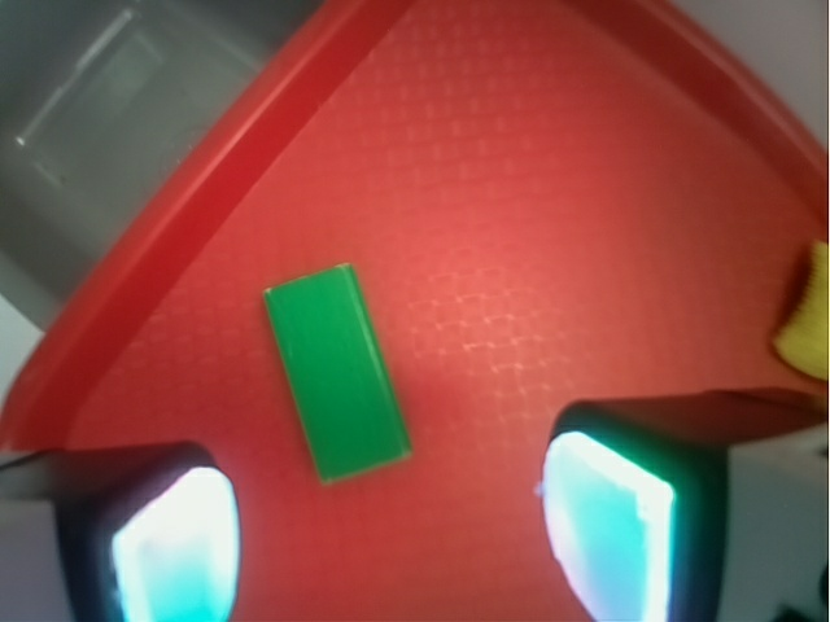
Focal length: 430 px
The width of the green block is 3.0 centimeters.
The span of the green block along its longest direction is 6.2 centimeters.
